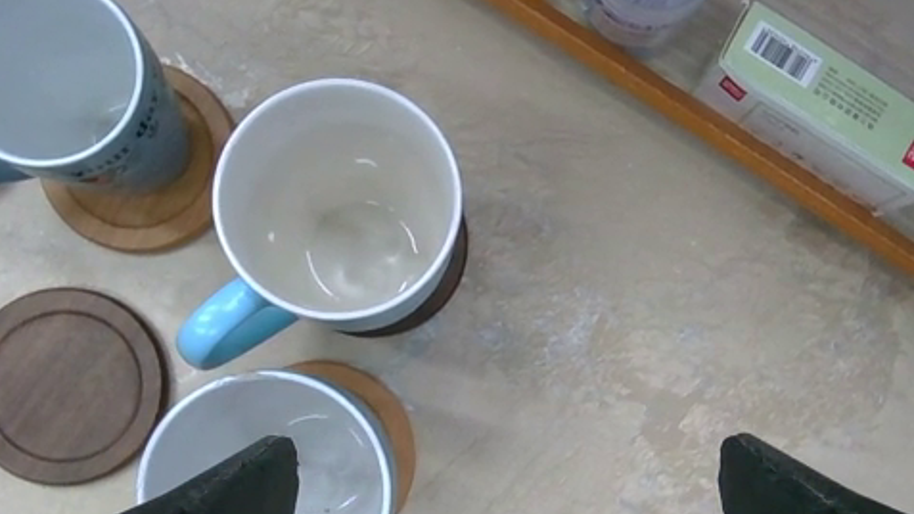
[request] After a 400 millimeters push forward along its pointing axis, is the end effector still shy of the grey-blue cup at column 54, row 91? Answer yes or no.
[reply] No
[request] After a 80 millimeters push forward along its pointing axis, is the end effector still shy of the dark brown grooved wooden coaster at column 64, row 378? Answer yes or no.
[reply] Yes
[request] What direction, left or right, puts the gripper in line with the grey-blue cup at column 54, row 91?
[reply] Left
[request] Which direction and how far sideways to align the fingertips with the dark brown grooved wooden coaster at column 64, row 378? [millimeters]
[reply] 203 millimeters to the left
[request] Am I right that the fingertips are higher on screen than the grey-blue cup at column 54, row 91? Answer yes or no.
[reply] No
